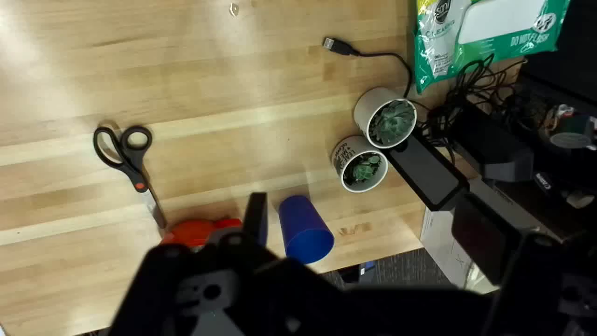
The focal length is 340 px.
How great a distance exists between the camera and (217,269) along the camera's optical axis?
109mm

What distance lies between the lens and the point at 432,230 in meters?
0.731

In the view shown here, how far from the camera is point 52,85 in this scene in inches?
15.88

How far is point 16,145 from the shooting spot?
0.429m

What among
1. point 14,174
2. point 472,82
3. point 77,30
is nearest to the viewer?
point 77,30

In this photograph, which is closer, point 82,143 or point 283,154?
point 82,143

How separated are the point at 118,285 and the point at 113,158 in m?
0.271

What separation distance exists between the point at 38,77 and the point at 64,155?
0.105 metres

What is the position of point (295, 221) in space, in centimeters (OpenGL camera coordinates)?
(-0.7, -8.4, -54.8)

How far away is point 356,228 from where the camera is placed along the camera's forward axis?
70.6 centimetres

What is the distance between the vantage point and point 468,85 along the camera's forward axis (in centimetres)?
55.1

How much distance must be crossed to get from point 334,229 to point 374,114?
0.273 metres

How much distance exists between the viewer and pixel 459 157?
2.163ft

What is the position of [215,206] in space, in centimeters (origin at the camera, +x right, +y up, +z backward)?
(-14.0, -6.2, -57.1)

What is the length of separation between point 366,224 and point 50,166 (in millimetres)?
547

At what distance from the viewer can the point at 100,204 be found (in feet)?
1.671

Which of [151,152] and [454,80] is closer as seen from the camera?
[151,152]

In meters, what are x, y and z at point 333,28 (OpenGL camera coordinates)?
(0.046, 0.188, -0.459)

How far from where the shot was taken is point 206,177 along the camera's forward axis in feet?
1.754

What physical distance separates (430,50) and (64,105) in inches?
19.22

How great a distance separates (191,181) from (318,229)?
21.4 centimetres

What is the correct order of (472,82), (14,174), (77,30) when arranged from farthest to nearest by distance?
(472,82)
(14,174)
(77,30)
